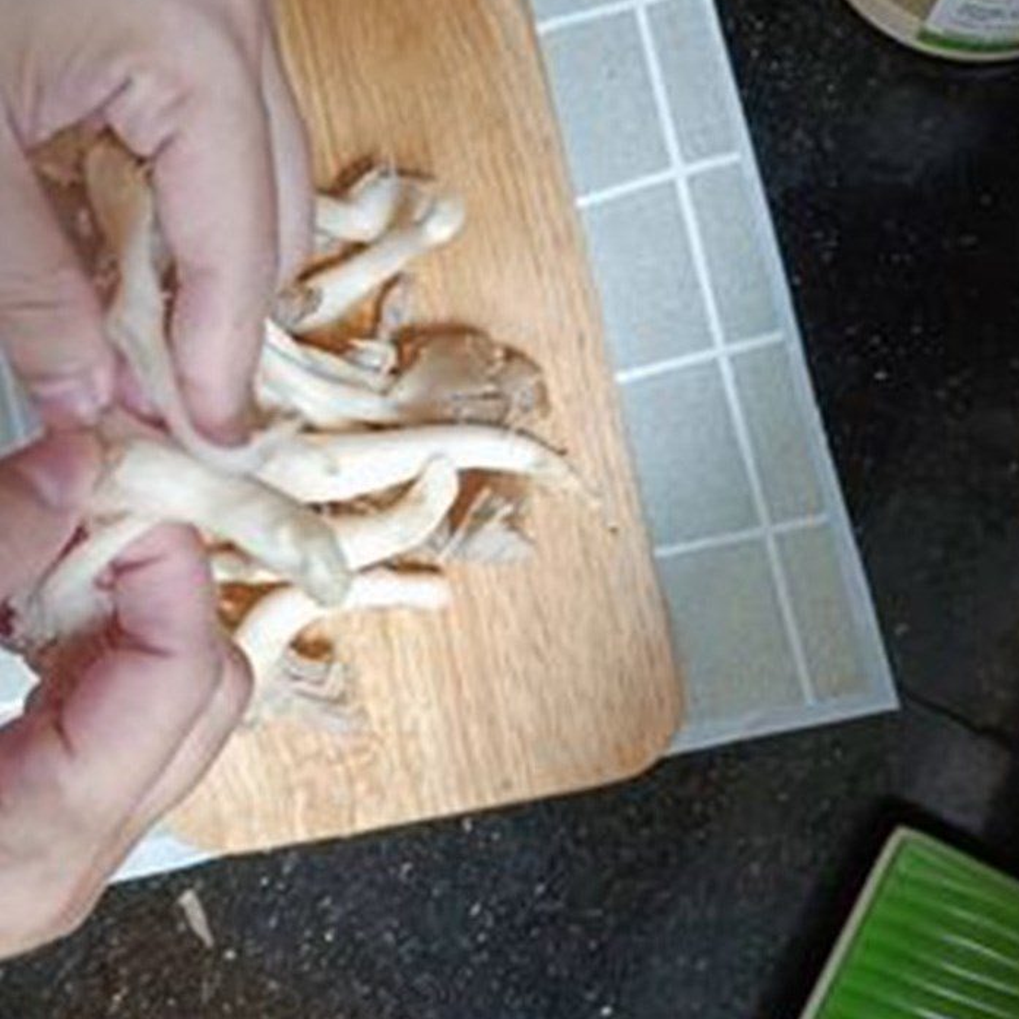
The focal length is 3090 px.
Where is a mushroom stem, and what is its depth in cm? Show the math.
Location: (148, 297)
Endpoints: (95, 142), (221, 470)
Size in the image = sqrt((221 - 95)^2 + (470 - 142)^2) = 351 px
Physical size: about 7.1 cm
Distance from the camera = focal length * physical size / size in the image = 3090 * 7.1 / 351 = 62.5 cm
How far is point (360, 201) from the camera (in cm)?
72.5
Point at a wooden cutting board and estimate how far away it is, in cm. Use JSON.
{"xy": [528, 287], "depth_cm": 73.4}
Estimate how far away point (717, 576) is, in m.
0.746
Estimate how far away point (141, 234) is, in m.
0.624
